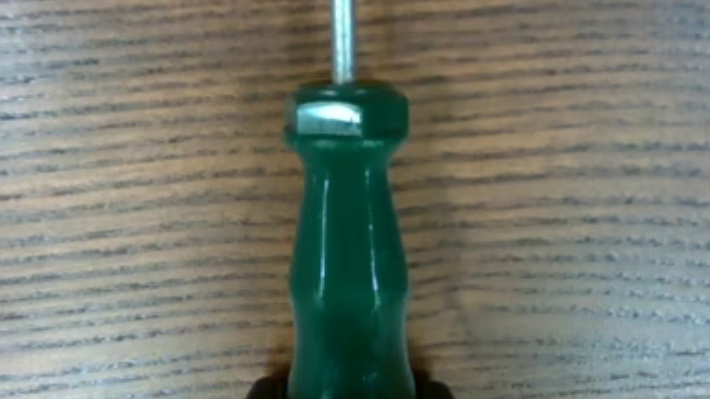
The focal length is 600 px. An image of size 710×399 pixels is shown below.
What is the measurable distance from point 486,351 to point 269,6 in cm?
6.2

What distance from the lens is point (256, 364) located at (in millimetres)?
96

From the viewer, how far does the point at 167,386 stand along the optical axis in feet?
0.318

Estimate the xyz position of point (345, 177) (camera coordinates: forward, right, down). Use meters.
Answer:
(0.074, -0.001, -0.003)

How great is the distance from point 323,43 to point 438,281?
0.129 feet

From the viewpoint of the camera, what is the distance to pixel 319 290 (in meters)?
0.076

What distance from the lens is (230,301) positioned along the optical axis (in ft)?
0.303

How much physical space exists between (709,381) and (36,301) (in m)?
0.108

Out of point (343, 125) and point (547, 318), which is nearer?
point (343, 125)

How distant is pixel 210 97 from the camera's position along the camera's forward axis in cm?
8.3

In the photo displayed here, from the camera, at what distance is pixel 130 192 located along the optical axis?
87 mm

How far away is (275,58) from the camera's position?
8.2 cm

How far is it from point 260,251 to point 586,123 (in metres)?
0.051

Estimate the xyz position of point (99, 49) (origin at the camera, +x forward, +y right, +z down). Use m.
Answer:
(0.080, -0.035, -0.020)

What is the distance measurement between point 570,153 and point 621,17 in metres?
0.020

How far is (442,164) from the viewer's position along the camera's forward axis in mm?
87

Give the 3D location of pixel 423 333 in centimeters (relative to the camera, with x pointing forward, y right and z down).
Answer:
(9.5, 1.1, 2.1)

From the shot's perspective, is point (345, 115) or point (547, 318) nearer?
point (345, 115)

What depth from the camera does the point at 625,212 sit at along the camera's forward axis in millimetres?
90

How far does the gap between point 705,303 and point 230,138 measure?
0.078 meters
